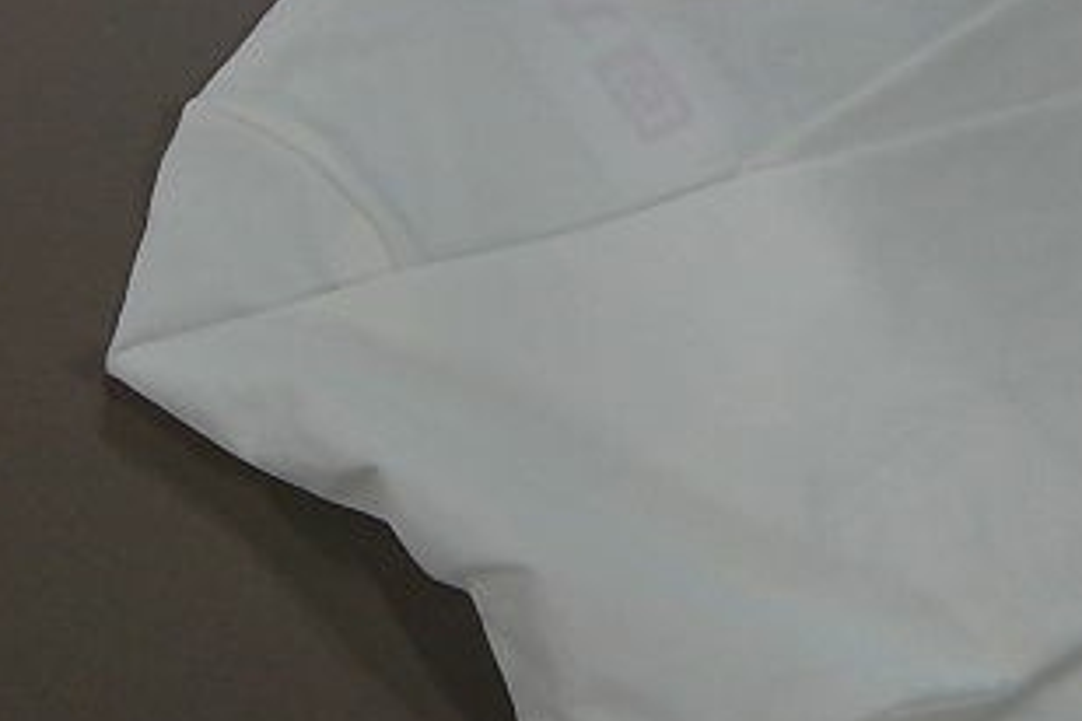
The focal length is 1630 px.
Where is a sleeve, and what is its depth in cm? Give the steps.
Location: (786, 456)
Edges: (832, 154), (963, 699)
Apparent size = sqrt((963 - 832)^2 + (699 - 154)^2) = 561 px
Real size ≈ 14.7 cm
Distance from the camera = focal length * real size / apparent size = 1630 * 14.7 / 561 = 42.7 cm
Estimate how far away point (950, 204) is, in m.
0.454
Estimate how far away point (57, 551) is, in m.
0.388
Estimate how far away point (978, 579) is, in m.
0.402
